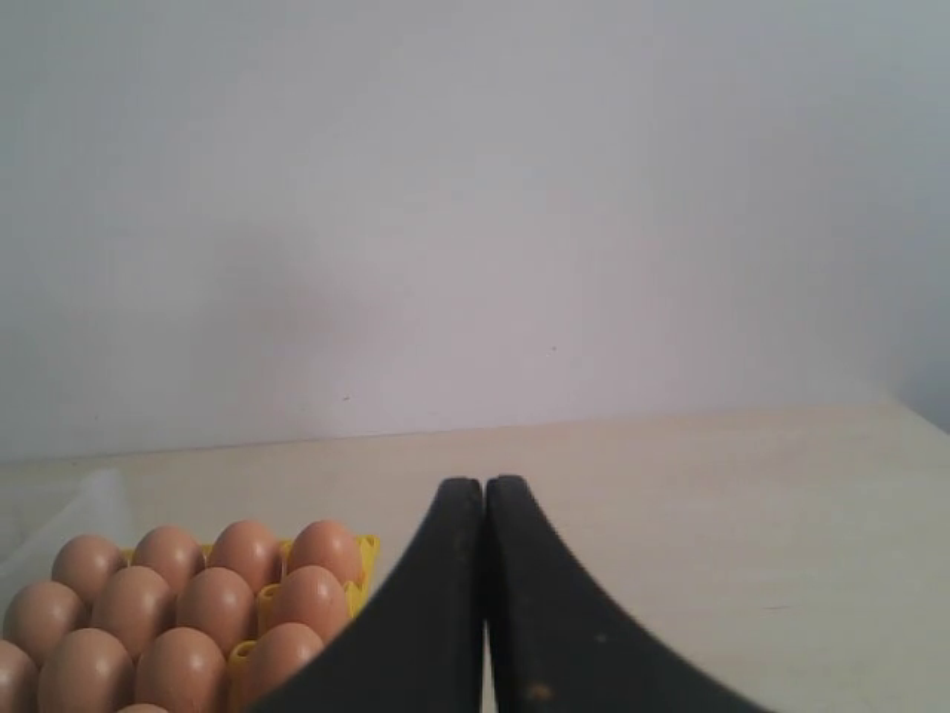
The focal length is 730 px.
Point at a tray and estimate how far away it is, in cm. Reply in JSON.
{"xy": [364, 554], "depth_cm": 46.2}
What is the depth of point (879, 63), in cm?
62.0
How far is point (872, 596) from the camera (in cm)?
47.4
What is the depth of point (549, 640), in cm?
7.2
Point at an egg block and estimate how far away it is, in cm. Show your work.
Pixel: (215, 602)
Endpoints: (186, 587), (253, 628)
Size in the image = √((253 - 186)² + (628 - 587)²) = 79 px
Physical size ≈ 4.2 cm
Depth = focal length × physical size / size in the image = 730 × 4.2 / 79 = 38.8 cm
